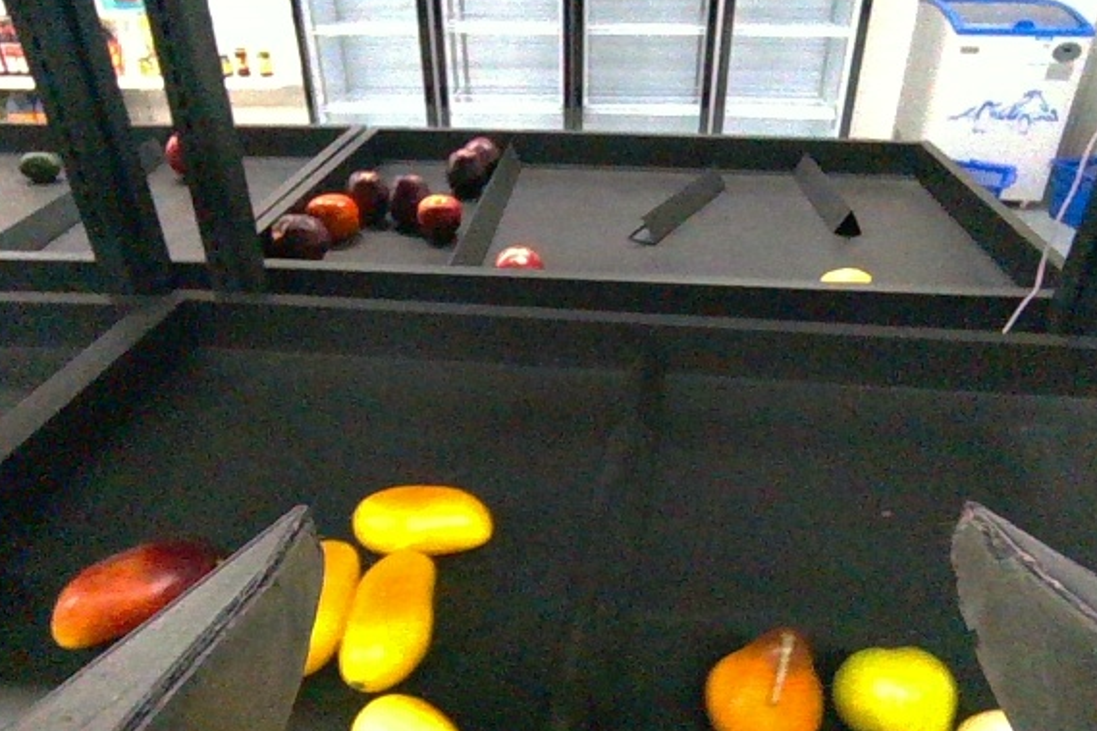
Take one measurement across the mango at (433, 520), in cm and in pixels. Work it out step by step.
Real span ≈ 11.9 cm
Opposite edges: (353, 520), (492, 520)
Apparent span = 492 - 353 = 139 px
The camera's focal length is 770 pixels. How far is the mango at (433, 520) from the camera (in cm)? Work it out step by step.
Depth = focal length × real span / apparent span = 770 × 11.9 / 139 = 65.9 cm
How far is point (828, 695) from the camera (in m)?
0.538
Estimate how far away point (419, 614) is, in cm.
56.4
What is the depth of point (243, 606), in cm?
7.9
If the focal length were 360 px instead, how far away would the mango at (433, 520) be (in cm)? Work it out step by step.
Depth = focal length × real span / apparent span = 360 × 11.9 / 139 = 30.8 cm
